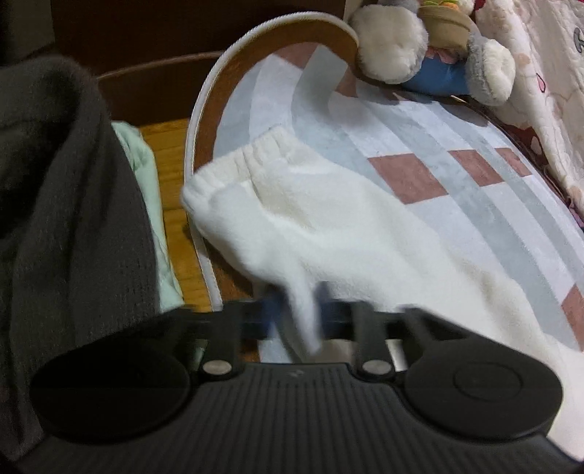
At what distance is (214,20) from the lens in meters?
0.227

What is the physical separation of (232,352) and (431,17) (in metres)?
0.528

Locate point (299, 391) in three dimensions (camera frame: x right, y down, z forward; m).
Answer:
(0.000, 0.037, 0.054)

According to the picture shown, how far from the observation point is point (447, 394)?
0.047 metres

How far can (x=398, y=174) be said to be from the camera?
0.288 metres

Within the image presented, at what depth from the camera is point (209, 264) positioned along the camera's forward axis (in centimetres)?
16.6

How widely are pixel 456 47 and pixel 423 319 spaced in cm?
45.6

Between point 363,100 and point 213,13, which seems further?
point 363,100

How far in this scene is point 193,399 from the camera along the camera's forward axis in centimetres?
4.8

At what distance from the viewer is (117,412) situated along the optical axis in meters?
0.038

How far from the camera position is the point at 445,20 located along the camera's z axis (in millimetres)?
307

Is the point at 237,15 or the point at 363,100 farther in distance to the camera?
the point at 363,100

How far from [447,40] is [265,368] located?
1.612 feet

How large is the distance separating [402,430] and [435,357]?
2.7 cm

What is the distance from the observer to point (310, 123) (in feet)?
0.984

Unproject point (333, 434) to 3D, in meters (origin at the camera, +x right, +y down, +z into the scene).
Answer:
(0.007, 0.039, 0.041)

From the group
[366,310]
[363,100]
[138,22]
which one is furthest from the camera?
[363,100]

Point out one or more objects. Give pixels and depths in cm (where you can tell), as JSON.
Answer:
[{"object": "plush toy", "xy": [431, 55]}, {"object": "dark garment", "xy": [55, 219]}, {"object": "elastic cuff", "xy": [252, 153], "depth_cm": 18.5}, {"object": "white fleece garment", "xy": [329, 226]}, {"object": "checked rug", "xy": [420, 175]}, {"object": "pale green cloth", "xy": [146, 175]}]
